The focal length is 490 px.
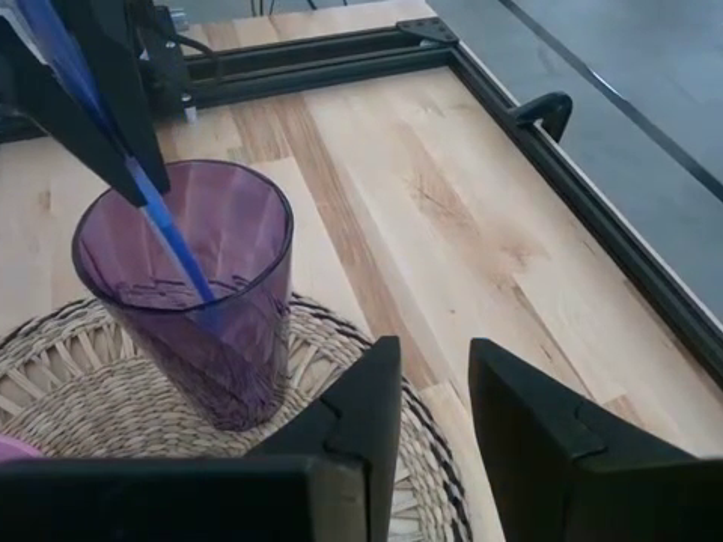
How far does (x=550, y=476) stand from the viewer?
0.208 feet

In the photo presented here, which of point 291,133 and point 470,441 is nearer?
point 470,441

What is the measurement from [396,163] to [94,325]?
294 millimetres

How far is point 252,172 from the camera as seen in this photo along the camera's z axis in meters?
0.234

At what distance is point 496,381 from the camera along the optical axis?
0.271ft

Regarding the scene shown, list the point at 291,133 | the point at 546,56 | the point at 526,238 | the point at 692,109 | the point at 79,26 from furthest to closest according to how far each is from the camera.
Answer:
the point at 546,56 > the point at 692,109 > the point at 291,133 > the point at 526,238 > the point at 79,26

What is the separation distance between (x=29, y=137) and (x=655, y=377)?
587 millimetres

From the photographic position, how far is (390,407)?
78mm

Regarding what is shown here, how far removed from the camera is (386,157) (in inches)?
18.99

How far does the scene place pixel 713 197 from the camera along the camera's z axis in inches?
67.61

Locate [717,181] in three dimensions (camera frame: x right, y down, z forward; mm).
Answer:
(1361, -343, 1773)

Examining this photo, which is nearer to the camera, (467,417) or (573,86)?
(467,417)

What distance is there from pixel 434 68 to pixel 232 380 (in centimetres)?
47.7

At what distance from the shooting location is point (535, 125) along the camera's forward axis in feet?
1.624

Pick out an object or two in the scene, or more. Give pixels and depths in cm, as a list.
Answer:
- purple cup [232, 359]: 22.5 cm

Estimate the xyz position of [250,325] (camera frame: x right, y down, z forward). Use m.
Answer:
(-0.047, 0.024, 0.211)

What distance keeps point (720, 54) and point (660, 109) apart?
701 mm

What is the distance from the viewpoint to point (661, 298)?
37.4 cm
